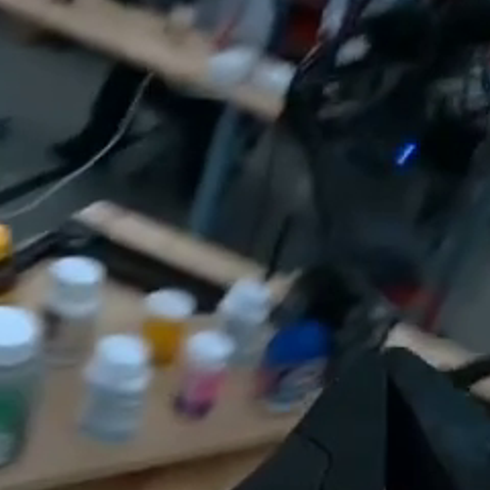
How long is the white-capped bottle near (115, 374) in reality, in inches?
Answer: approximately 3.6 in
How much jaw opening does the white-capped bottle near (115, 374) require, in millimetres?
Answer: approximately 50 mm
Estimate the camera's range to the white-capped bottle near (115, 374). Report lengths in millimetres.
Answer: approximately 537 mm
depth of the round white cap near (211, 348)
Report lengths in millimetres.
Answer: approximately 606 mm
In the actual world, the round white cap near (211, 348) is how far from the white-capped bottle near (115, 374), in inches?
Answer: approximately 3.8 in
